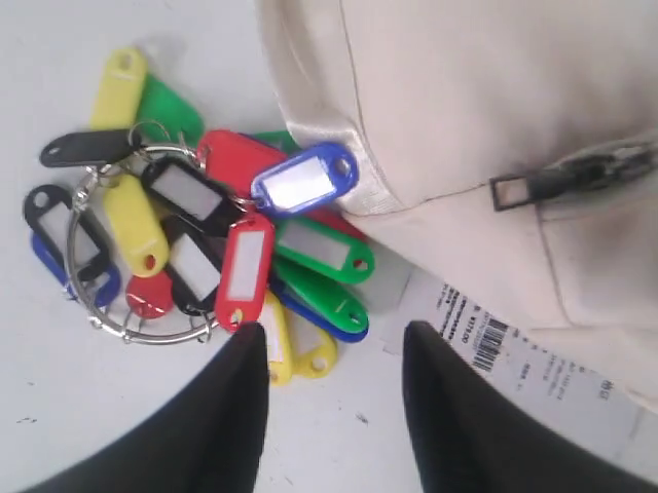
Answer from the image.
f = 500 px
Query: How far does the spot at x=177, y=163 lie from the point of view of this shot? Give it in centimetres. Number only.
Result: 21.4
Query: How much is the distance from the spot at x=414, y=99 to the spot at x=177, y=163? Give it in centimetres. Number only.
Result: 10.4
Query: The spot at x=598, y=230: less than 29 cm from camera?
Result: yes
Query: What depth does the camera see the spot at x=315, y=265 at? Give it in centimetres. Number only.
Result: 20.5
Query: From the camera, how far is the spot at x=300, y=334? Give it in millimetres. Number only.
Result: 218
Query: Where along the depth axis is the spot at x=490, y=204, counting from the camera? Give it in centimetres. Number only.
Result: 16.2
